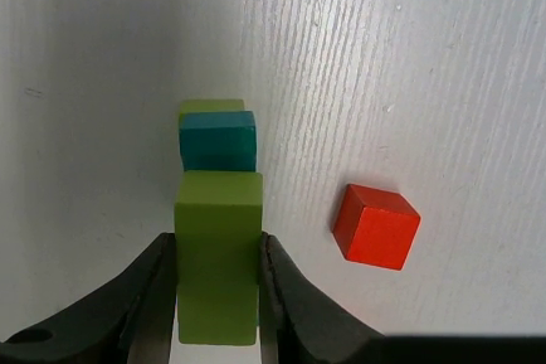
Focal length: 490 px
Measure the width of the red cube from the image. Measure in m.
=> 0.033
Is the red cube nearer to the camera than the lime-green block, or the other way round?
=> lime-green block
